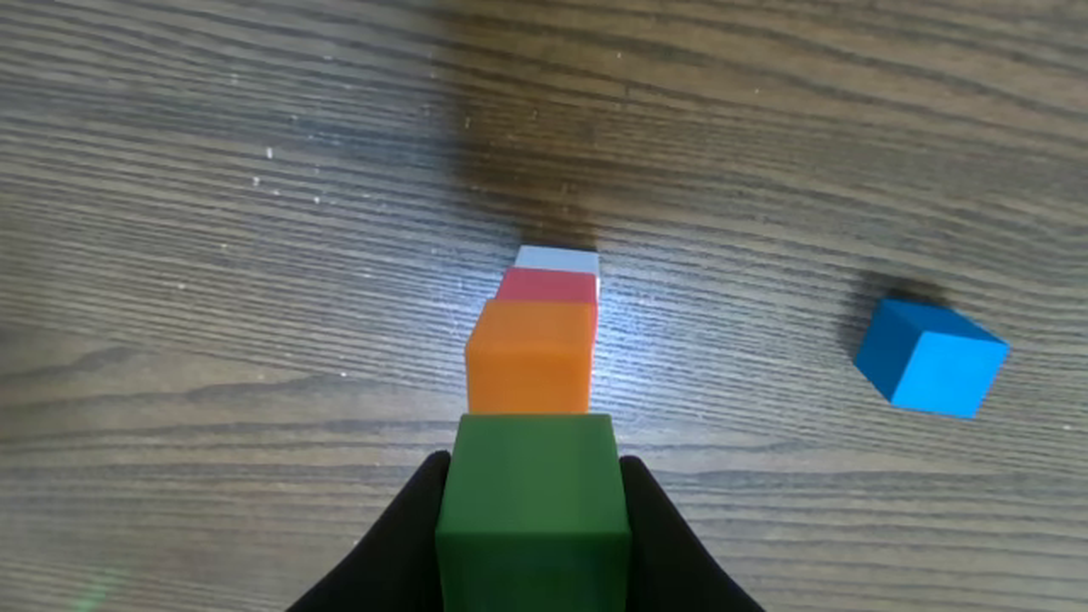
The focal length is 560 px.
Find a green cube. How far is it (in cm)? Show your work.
Location: (534, 532)
Endpoints: (441, 513), (626, 513)
Apparent size = 626 - 441 = 185 px
True size ≈ 2.7 cm
Distance = focal length × true size / apparent size = 560 × 2.7 / 185 = 8.2 cm
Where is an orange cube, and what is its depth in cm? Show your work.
Location: (531, 342)
Endpoints: (466, 355), (591, 360)
Apparent size = √((591 - 466)² + (360 - 355)²) = 125 px
True size ≈ 2.7 cm
Distance = focal length × true size / apparent size = 560 × 2.7 / 125 = 12.1 cm
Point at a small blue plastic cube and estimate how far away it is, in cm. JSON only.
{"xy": [930, 357], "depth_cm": 16.3}
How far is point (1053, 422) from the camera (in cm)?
19.8
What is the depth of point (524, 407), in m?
0.12
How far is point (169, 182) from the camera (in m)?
0.18
